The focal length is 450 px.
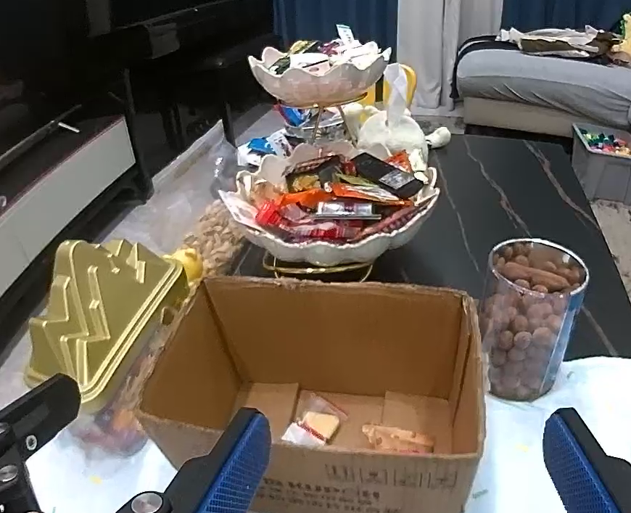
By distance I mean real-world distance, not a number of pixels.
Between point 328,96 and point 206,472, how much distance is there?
53.5 centimetres

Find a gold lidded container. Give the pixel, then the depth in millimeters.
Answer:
(104,321), 400 millimeters

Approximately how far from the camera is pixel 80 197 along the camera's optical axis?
1455mm

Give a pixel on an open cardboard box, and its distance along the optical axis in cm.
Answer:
(328, 473), 26.3 cm

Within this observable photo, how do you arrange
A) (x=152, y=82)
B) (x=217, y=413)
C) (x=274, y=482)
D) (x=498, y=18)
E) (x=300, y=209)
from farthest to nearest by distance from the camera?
(x=498, y=18)
(x=152, y=82)
(x=300, y=209)
(x=217, y=413)
(x=274, y=482)

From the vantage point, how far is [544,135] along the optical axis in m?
1.73

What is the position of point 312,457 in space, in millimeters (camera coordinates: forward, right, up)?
(252, -5, -121)

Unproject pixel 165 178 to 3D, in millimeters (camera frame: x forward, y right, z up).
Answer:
(571, -203, 104)

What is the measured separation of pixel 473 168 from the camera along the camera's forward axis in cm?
85.4

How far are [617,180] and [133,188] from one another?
193.7 cm

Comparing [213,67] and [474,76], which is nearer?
[474,76]

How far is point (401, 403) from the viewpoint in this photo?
1.370 ft

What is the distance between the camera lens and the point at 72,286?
0.39 m

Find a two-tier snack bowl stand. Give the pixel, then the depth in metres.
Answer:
(334, 211), 0.533 metres

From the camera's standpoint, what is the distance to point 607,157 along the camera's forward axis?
1.36 meters

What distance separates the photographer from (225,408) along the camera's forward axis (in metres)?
0.43

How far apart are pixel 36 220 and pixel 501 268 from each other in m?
1.39

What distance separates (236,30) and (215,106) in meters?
0.44

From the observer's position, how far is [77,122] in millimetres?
1656

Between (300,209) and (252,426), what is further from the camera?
(300,209)
